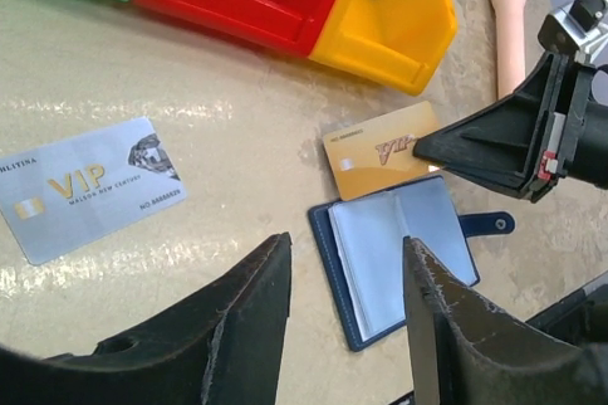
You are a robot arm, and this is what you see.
If a laser pointer held at the grey card at column 64, row 193 put its dot on the yellow-gold card at column 371, row 157, in which direction across the image was it shining, left or right? Return JSON. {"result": "right"}
Would panning the wrist camera slightly right bring the grey card at column 64, row 193 nearer the image centre? Return JSON. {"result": "no"}
Is the sign of range_to(the grey card at column 64, row 193) minus range_to(the yellow-gold card at column 371, row 157) positive or negative? Return JSON. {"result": "negative"}
If a flash went off at the camera, which object would its light reach first, the yellow-gold card at column 371, row 157 or the grey card at column 64, row 193? Return JSON. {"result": "the grey card"}
